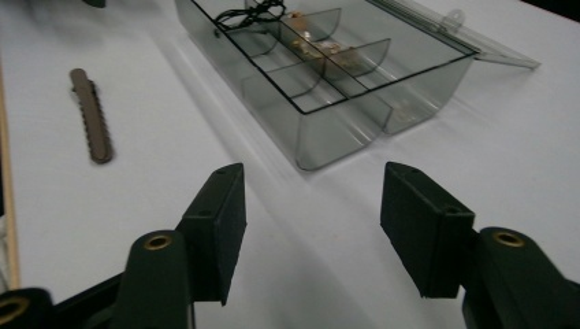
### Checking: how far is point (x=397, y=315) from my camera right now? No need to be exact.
Approx. 5 inches

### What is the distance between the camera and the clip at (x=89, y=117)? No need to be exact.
Approx. 7 inches

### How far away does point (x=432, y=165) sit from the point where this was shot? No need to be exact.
Approx. 7 inches

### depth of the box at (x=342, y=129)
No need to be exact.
Approx. 6 inches

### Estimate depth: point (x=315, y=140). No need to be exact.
Approx. 6 inches

